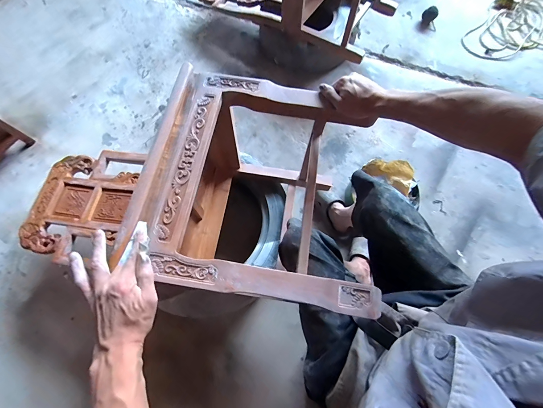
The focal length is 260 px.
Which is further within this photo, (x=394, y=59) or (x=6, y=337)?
(x=394, y=59)

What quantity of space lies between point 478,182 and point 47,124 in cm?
196.9

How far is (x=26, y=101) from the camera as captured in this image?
4.051ft

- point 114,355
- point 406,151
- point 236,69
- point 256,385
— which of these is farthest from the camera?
point 236,69

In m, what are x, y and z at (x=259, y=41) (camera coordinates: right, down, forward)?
(-0.063, -0.834, 1.309)

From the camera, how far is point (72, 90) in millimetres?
1273

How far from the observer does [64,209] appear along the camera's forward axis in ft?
2.789

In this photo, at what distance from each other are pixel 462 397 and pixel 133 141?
1.326 metres

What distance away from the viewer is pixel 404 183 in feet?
3.259

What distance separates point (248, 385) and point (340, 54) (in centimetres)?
136.0

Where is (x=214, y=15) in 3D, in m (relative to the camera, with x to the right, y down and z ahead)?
(-0.324, -1.062, 1.442)

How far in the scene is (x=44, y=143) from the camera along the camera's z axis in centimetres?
117.7

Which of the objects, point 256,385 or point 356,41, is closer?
point 256,385

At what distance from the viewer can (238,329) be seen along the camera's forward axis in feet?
2.914

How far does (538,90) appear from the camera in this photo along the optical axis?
50.16 inches

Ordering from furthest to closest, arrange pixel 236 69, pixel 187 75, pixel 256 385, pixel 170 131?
pixel 236 69 → pixel 256 385 → pixel 187 75 → pixel 170 131

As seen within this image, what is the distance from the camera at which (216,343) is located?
2.852 feet

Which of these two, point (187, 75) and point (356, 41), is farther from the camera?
point (356, 41)

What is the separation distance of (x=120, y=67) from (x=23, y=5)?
30.04 inches

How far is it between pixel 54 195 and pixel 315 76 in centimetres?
120.9

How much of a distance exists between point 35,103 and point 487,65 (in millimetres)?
2244

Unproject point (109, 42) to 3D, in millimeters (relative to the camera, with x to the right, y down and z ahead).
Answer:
(-889, -886, 1399)

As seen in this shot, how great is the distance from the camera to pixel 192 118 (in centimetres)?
50.1
